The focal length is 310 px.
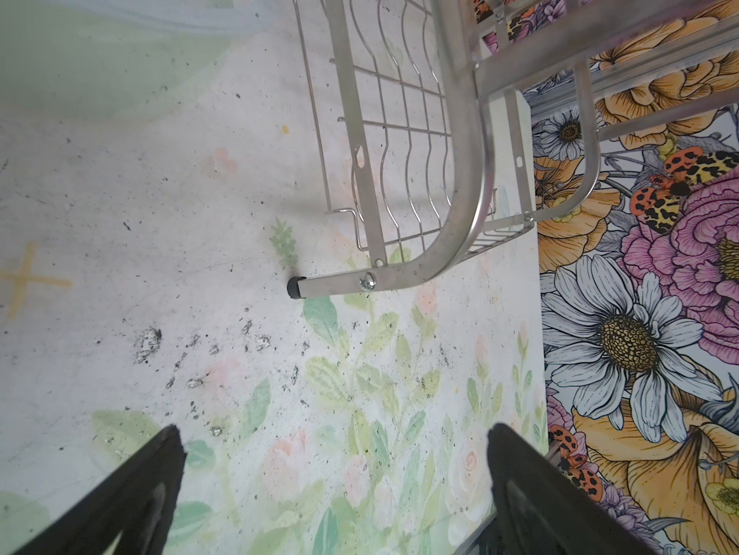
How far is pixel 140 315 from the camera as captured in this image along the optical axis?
0.512 feet

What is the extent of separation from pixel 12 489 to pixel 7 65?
0.570ft

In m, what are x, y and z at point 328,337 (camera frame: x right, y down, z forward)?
(-0.035, 0.046, 0.256)

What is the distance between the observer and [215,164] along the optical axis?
0.191 metres

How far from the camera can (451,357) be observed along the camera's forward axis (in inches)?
16.05

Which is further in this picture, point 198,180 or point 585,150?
point 585,150

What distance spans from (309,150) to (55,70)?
155 millimetres

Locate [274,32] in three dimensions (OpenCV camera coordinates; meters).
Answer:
(-0.074, -0.178, 0.229)

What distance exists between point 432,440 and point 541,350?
1.425 feet

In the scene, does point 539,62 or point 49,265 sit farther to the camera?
point 49,265

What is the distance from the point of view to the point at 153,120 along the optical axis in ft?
0.539

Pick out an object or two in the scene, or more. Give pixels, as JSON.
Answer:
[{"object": "chrome dish rack", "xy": [409, 143]}]

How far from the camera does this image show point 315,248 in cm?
25.0

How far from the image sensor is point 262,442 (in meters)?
0.207

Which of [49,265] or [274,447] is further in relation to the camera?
[274,447]

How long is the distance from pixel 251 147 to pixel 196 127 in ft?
0.123

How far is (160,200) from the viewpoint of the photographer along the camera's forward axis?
0.544ft

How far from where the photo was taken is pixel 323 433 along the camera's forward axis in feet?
0.807
